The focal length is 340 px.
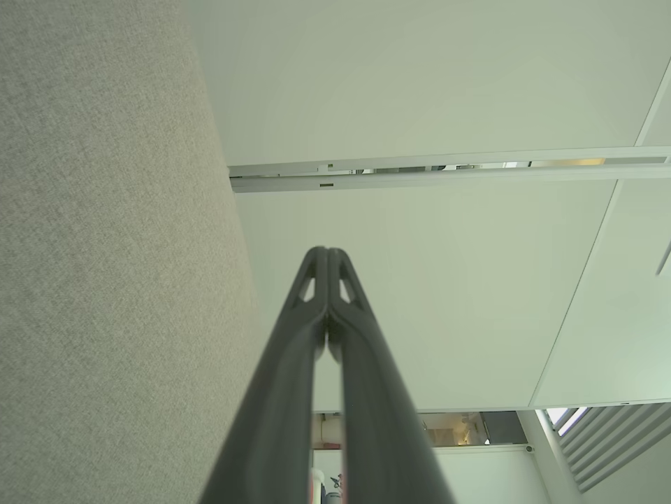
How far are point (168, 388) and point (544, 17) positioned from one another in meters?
0.85

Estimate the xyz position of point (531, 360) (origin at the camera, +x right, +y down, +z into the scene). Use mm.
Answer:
(655, 361, 1171)

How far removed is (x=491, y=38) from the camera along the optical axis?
659 millimetres

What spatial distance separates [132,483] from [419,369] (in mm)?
1117

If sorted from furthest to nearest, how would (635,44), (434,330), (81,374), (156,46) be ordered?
(434,330)
(635,44)
(156,46)
(81,374)

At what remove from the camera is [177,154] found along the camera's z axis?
0.29 meters

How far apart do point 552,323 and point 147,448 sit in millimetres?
1166

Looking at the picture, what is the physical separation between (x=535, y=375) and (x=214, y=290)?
123.9cm

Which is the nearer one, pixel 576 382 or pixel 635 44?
pixel 635 44

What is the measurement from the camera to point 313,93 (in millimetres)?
734

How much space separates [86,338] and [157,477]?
0.483 feet

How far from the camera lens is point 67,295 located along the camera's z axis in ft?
0.58

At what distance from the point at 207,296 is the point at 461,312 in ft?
2.97

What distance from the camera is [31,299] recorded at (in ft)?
0.51

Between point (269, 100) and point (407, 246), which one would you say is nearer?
point (269, 100)

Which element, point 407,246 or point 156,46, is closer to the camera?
point 156,46

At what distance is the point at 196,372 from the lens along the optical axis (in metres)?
0.32

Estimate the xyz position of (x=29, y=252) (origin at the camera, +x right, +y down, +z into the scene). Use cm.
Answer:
(-15.0, 0.0, 15.3)

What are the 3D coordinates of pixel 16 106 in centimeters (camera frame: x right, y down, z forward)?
(-15.0, -6.9, 14.3)

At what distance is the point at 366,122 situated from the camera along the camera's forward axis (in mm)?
768

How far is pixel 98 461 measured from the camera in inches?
7.87

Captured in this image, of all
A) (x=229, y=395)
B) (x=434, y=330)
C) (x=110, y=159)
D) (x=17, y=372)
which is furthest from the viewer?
(x=434, y=330)

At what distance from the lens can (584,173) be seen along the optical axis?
81.0cm
